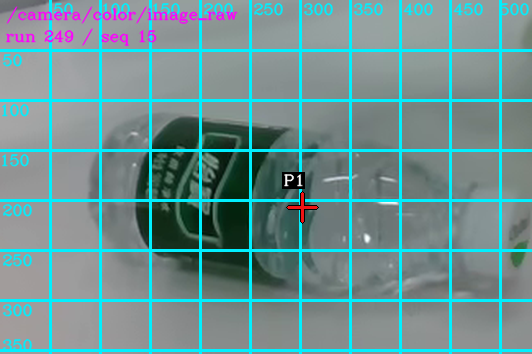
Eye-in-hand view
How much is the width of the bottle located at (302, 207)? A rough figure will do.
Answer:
6 cm
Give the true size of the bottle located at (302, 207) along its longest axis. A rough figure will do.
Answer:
18 cm
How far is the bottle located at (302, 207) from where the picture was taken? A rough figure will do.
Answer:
37 cm
